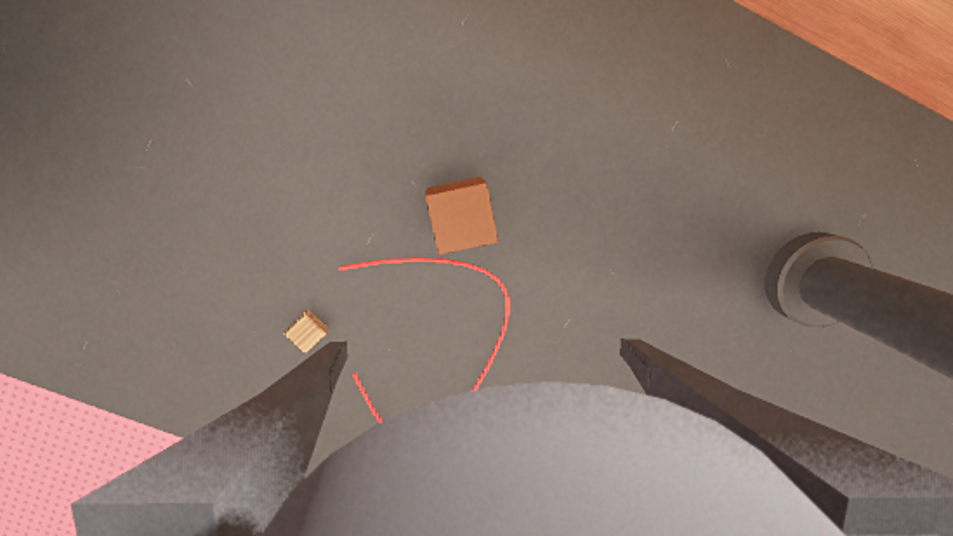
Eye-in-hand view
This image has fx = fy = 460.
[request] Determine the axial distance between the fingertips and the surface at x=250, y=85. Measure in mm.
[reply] That'd be 286 mm.
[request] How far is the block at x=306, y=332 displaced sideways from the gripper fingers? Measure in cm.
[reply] 14.2 cm left.
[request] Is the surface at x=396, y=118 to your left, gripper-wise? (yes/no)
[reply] Yes.
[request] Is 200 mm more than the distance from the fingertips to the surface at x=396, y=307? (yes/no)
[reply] No.
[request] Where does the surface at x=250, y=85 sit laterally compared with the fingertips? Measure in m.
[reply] From here, 0.179 m left.
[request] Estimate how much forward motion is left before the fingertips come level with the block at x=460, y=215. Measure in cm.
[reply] 24.3 cm.
